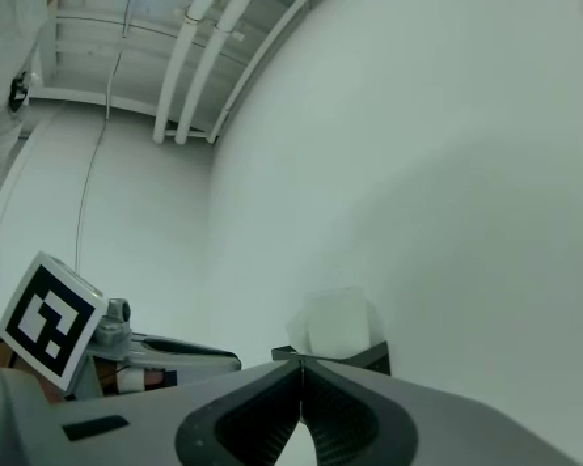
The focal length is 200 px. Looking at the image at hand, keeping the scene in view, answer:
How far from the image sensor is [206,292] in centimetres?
113.3

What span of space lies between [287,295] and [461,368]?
0.375m

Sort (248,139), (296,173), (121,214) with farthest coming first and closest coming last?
(121,214) > (248,139) > (296,173)

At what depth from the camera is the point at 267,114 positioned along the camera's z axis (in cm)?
82.1

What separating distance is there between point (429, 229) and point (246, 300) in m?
0.581

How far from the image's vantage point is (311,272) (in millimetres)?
410

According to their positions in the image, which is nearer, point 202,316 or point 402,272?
point 402,272

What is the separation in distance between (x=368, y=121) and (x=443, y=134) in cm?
15.9

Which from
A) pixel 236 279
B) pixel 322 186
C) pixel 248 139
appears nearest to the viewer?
pixel 322 186

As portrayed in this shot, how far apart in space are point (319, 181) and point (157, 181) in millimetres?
1420

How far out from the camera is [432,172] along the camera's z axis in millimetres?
247

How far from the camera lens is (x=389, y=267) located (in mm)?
273

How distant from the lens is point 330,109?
46.9 cm

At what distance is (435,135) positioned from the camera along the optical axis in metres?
0.249

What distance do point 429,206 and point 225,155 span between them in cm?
131.8

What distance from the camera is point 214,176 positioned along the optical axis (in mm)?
1498

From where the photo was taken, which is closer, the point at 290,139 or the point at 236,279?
the point at 290,139

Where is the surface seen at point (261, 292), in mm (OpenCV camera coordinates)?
(-91, 176, 570)

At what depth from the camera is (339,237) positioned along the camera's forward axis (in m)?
0.366

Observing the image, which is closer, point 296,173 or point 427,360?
point 427,360

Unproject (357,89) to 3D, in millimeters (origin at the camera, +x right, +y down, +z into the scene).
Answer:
(145, -336, 407)

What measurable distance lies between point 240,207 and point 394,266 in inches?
27.67

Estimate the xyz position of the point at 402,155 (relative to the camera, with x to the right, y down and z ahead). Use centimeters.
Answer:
(17.6, -13.1, 29.1)
